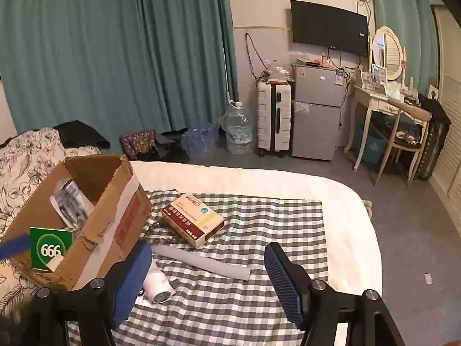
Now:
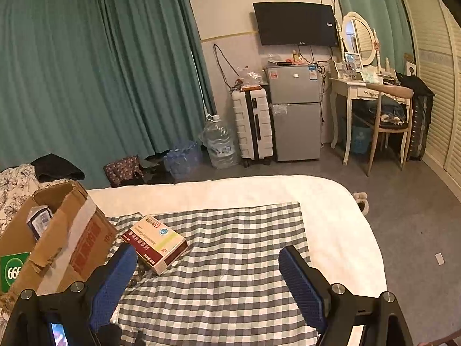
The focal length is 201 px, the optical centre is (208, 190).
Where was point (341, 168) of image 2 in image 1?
[351, 173]
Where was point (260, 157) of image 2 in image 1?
[276, 149]
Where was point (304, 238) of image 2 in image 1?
[323, 232]
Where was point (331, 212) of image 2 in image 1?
[346, 214]
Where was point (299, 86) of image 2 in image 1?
[323, 88]
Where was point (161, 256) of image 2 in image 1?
[203, 233]
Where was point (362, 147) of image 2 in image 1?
[374, 157]
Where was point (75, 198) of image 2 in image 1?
[123, 172]
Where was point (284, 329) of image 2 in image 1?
hidden
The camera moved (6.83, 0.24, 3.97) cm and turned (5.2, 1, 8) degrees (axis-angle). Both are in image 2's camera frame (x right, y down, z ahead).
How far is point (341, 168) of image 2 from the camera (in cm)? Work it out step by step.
Same point in image 1: (351, 173)
Lens distortion: too large to triangulate
Estimated depth: about 135.5 cm
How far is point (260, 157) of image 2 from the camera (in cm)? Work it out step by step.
Same point in image 1: (276, 149)
Lens distortion: small
Corrected for the turn = (276, 149) rotated by (-5.2, -1, -8) degrees = (266, 159)
Disparity in x = 266 - 260 = 6 px, too small to triangulate
Estimated depth: about 160.0 cm
